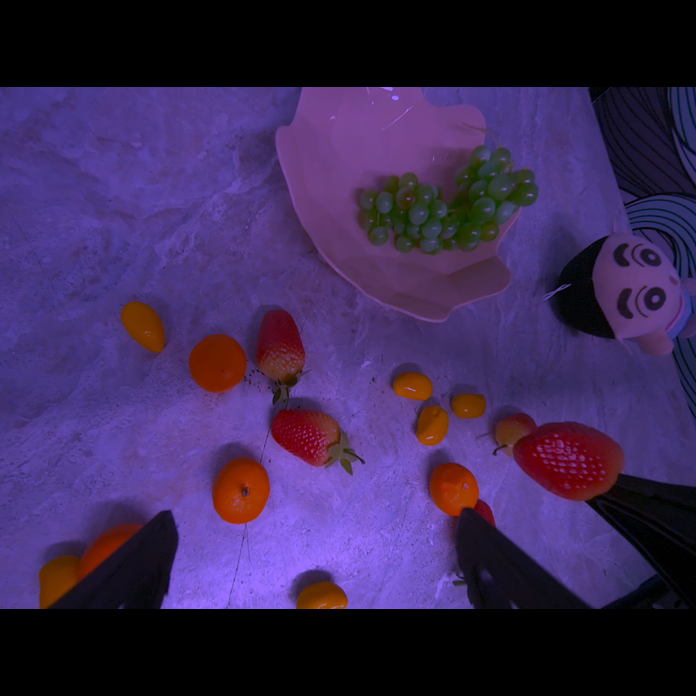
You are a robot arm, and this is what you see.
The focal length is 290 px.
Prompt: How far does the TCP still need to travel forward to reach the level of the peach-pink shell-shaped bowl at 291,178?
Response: about 20.5cm

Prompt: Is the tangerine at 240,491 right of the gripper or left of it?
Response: left

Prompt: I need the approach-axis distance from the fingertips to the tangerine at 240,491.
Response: about 8.2cm

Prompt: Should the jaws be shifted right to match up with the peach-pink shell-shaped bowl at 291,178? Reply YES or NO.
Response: NO

